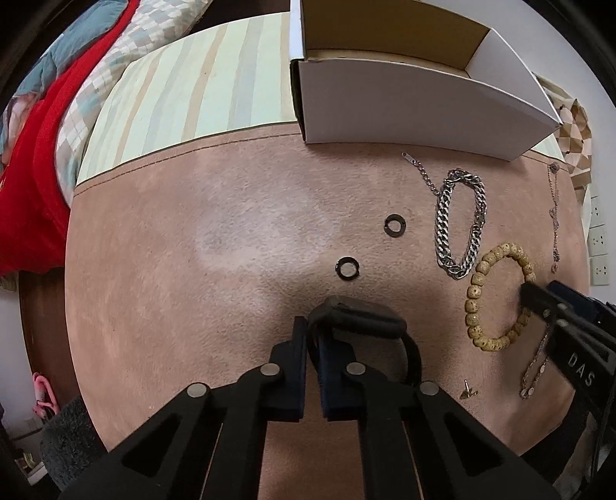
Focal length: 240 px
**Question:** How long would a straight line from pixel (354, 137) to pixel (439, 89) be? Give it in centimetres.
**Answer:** 6.6

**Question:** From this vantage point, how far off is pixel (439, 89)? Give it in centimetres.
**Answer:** 8.2

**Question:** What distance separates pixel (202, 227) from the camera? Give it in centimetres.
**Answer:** 13.9

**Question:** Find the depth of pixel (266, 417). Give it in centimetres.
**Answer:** 6.7

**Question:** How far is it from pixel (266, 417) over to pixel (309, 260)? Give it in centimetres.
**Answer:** 8.7

